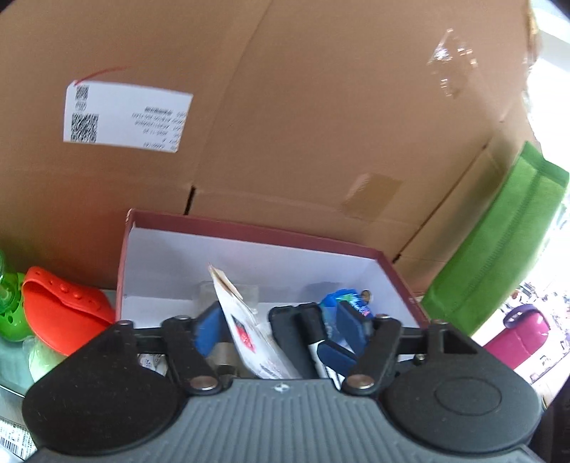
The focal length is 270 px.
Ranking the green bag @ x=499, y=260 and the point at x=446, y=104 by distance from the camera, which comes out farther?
The green bag @ x=499, y=260

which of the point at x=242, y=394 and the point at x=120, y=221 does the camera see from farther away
The point at x=120, y=221

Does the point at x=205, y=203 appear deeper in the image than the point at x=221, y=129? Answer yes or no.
Yes

